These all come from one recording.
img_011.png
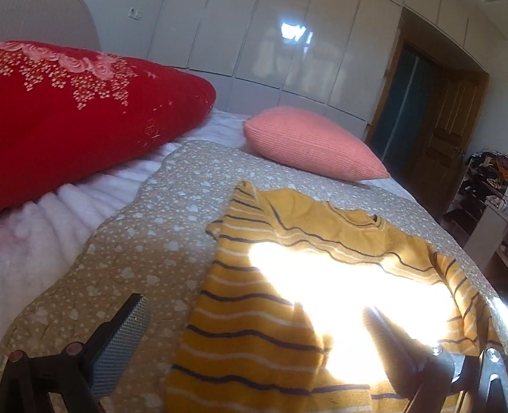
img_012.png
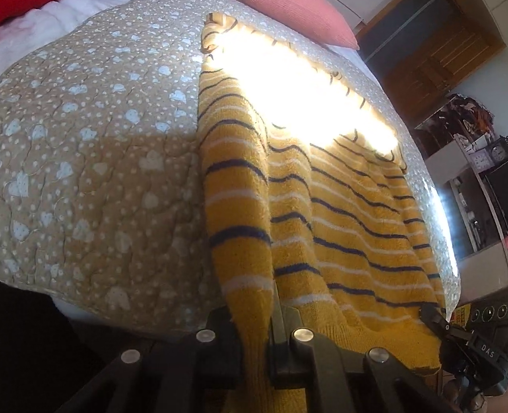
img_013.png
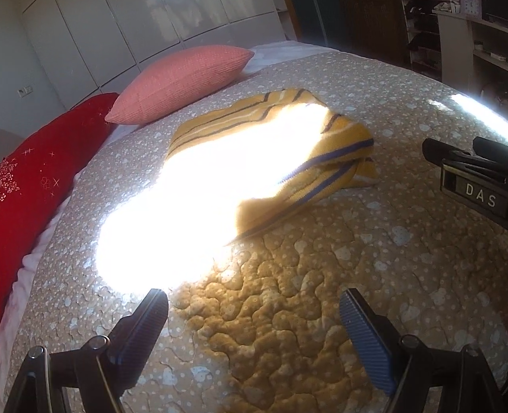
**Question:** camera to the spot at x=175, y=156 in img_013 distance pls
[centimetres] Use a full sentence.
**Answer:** From the lens, the spot at x=175, y=156 in img_013 is about 25.1 cm away.

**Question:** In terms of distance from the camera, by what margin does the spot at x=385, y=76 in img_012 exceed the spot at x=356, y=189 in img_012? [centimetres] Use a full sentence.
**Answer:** The depth of the spot at x=385, y=76 in img_012 exceeds that of the spot at x=356, y=189 in img_012 by 246.6 cm.

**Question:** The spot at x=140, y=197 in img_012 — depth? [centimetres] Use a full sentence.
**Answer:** The range from the camera to the spot at x=140, y=197 in img_012 is 13.8 cm.

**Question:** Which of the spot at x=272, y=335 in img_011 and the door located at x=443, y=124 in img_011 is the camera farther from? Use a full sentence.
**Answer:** Given the spot at x=272, y=335 in img_011 and the door located at x=443, y=124 in img_011, the farther one from the lens is the door located at x=443, y=124 in img_011.

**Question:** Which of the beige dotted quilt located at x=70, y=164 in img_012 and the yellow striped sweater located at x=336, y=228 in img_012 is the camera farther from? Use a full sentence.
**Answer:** For the beige dotted quilt located at x=70, y=164 in img_012 versus the yellow striped sweater located at x=336, y=228 in img_012, the deeper object is the yellow striped sweater.

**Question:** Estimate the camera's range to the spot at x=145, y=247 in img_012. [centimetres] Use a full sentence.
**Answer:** Looking through the camera, the spot at x=145, y=247 in img_012 is about 12.9 cm away.

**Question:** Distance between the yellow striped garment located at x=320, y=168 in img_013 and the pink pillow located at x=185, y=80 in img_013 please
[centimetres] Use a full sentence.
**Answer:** The vector from the yellow striped garment located at x=320, y=168 in img_013 to the pink pillow located at x=185, y=80 in img_013 has a length of 51.4 cm.

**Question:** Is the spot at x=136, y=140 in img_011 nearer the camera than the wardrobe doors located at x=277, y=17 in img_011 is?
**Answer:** yes

